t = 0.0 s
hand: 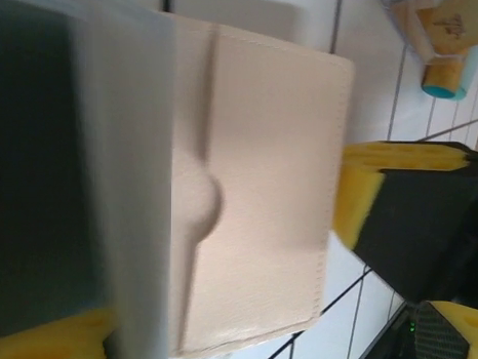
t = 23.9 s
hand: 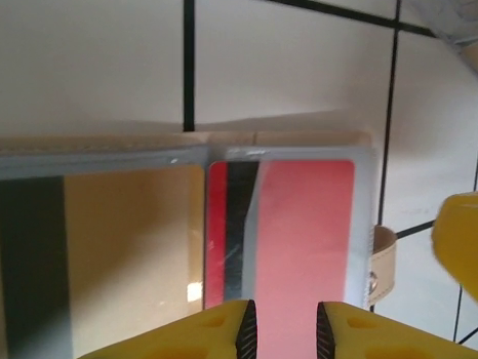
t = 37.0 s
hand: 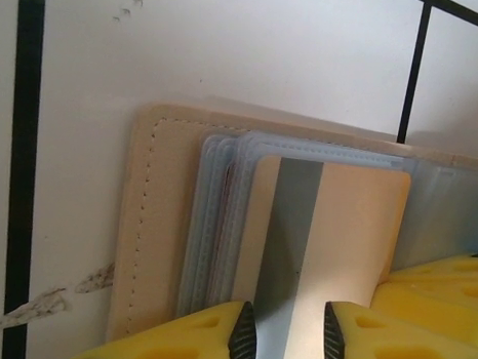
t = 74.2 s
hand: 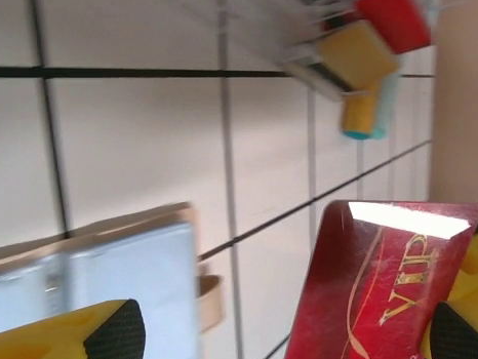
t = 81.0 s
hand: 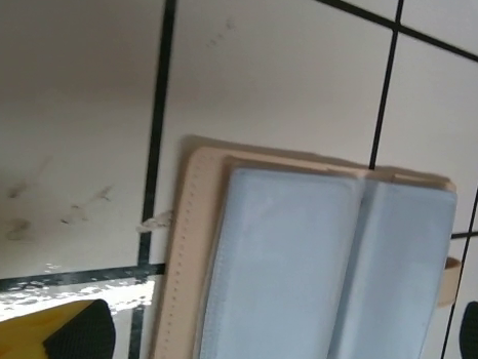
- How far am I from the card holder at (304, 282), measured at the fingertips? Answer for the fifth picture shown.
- ~0.067 m
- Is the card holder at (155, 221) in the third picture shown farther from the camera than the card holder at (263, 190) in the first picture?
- no
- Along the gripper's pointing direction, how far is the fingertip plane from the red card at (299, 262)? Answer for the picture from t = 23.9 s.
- ~0.042 m
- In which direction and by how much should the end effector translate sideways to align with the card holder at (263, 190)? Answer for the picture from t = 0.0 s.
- left 0.008 m
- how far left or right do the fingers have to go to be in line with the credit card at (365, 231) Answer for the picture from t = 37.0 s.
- right 0.022 m
